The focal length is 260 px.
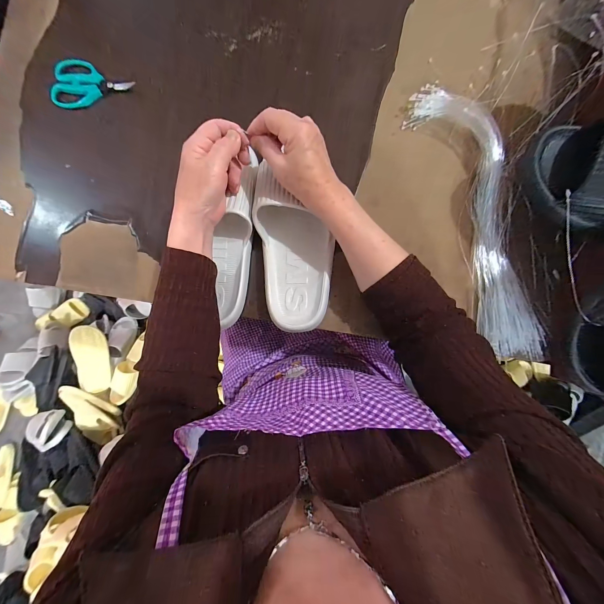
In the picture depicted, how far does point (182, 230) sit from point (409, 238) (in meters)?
0.311

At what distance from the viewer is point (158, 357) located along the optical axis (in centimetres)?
28.9

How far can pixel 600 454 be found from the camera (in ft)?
3.595

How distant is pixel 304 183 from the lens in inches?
11.35

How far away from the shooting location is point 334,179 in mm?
294

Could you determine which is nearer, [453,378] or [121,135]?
[453,378]

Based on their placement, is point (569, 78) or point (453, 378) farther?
point (569, 78)

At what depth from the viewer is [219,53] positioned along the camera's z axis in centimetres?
42.9

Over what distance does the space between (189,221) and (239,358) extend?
14.75 inches

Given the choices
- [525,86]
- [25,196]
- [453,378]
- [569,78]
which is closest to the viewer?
[453,378]

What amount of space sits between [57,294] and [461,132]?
1.665 meters

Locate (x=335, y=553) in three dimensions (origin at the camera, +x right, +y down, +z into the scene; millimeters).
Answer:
(19, 140, 142)

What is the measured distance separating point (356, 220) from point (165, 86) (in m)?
0.421

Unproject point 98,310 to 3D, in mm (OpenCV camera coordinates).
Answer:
(-960, 39, 1205)

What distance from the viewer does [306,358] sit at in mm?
469

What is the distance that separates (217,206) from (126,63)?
37.3 centimetres

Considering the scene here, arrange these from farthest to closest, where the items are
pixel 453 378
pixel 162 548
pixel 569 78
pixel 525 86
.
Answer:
pixel 525 86 > pixel 569 78 > pixel 453 378 > pixel 162 548

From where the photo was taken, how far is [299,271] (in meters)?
0.375

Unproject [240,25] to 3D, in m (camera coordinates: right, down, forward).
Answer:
(-0.104, -0.465, 0.429)

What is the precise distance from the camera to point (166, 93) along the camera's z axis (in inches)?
16.96

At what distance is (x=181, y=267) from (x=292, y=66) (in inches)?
15.33

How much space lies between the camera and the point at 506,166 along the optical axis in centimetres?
36.9
